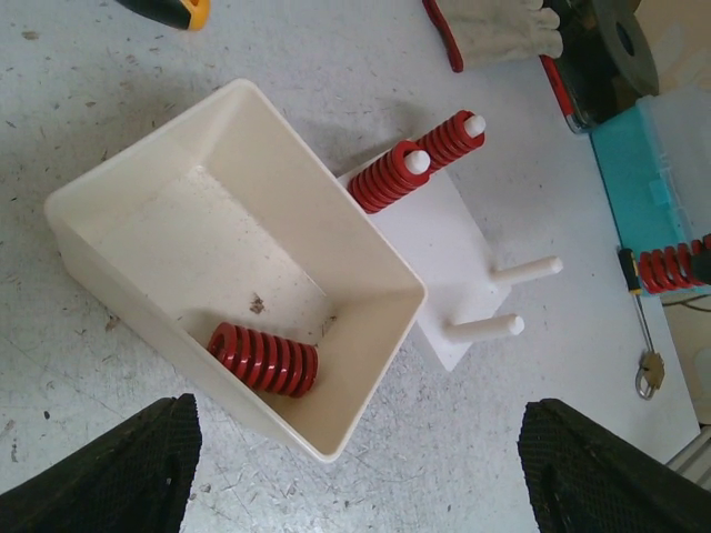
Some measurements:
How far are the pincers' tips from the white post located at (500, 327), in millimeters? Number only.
203
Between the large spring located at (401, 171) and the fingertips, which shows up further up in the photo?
the large spring located at (401, 171)
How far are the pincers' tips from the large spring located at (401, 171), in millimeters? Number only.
189
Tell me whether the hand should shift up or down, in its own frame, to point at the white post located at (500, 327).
down
